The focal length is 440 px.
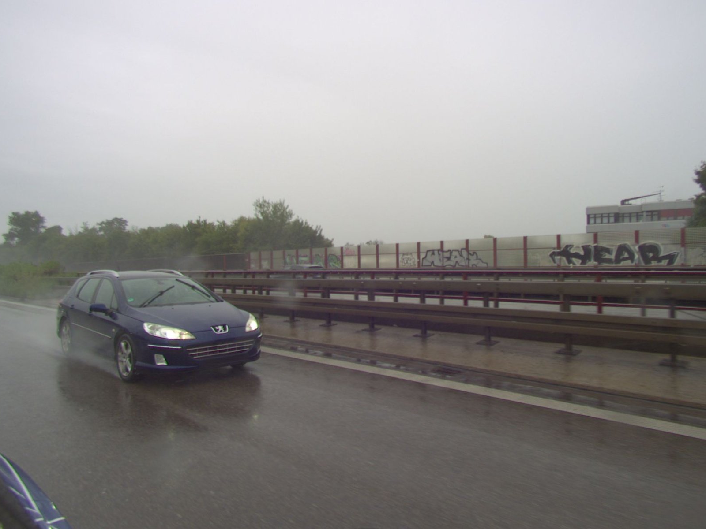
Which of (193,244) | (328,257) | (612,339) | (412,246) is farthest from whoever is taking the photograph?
(193,244)

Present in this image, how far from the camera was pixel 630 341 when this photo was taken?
6.45 meters

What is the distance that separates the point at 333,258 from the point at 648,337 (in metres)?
33.4

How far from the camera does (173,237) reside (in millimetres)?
65508

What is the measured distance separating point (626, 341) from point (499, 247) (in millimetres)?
22182

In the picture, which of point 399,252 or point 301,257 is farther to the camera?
point 301,257

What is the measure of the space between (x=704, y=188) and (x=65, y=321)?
1123 inches

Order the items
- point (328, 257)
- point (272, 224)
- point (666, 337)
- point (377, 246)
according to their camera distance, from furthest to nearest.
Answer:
point (272, 224), point (328, 257), point (377, 246), point (666, 337)

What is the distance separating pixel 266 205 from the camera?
48.9m

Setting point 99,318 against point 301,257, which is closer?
point 99,318

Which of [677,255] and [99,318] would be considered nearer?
[99,318]

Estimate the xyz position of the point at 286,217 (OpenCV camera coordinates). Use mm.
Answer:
(-7441, -5057, 49336)

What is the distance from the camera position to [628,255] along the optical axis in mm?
23006

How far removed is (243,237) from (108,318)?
1879 inches

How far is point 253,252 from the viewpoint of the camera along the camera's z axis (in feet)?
159

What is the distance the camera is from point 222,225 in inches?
2271

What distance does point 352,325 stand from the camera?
9997 mm

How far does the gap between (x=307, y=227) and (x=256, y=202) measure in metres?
6.14

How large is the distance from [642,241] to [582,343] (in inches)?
768

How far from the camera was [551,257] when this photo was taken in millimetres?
25491

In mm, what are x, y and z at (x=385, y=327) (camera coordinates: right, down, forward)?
(706, 1328, 9557)

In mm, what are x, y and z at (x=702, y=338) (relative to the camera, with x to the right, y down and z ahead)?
(4206, 867, 5156)

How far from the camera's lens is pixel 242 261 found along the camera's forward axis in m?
50.0
